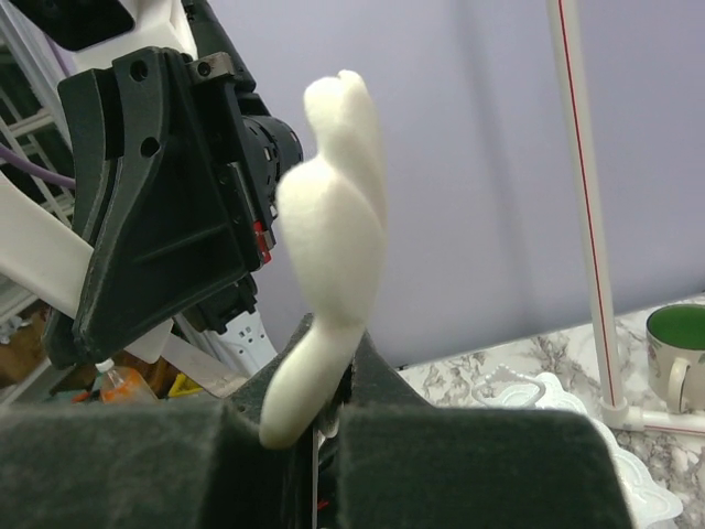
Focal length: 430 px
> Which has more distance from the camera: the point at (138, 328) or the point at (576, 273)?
The point at (576, 273).
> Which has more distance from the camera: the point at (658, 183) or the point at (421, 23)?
The point at (658, 183).
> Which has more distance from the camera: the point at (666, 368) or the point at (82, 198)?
The point at (666, 368).
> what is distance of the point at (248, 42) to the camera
0.659 m.
